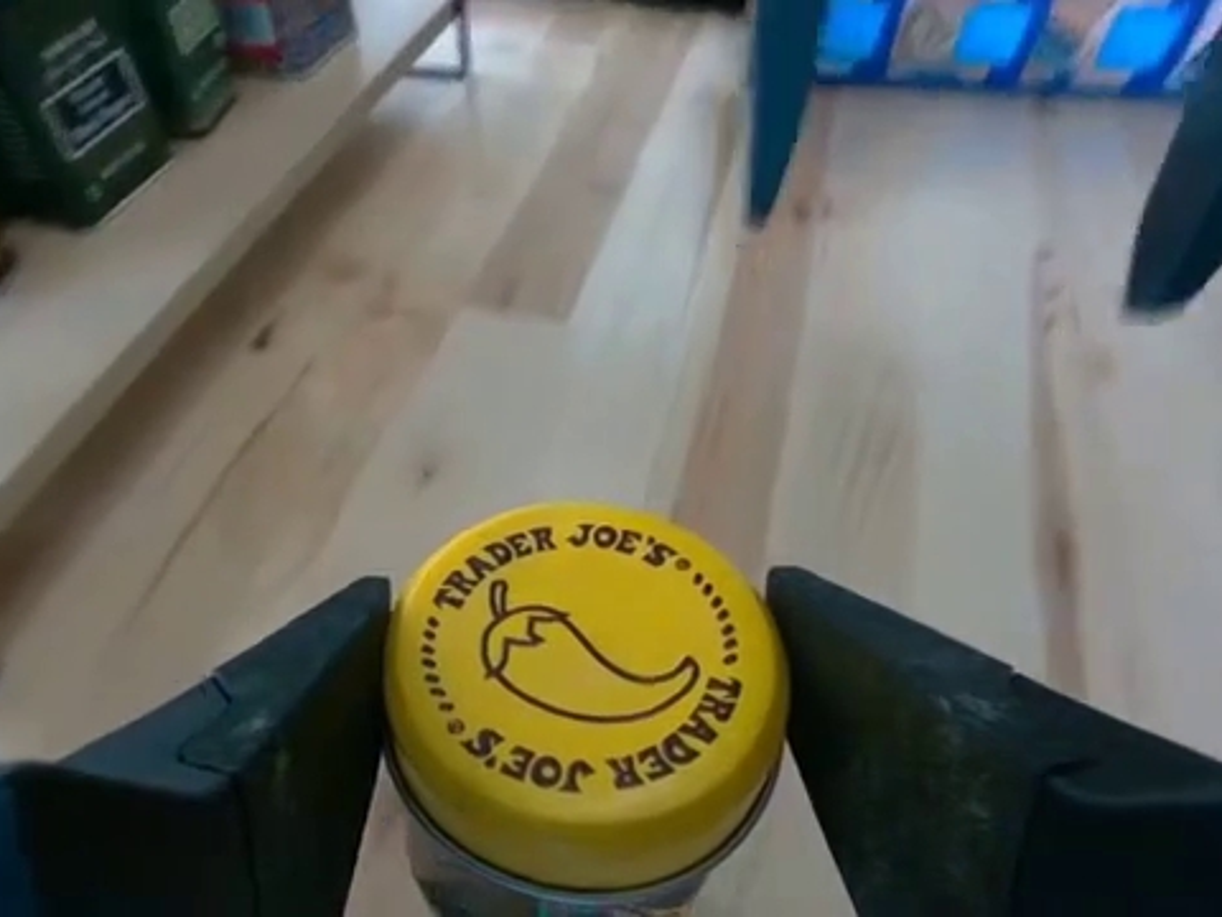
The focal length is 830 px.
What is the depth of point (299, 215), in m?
0.40
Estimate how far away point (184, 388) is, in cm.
31.6
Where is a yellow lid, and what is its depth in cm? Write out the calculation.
Pixel: (586, 668)
Edge pixels: (388, 710), (787, 710)
Size in the image = 787 − 388 = 399 px
Actual size ≈ 4.1 cm
Depth = focal length × actual size ÷ size in the image = 830 × 4.1 ÷ 399 = 8.5 cm
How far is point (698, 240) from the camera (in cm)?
36.1
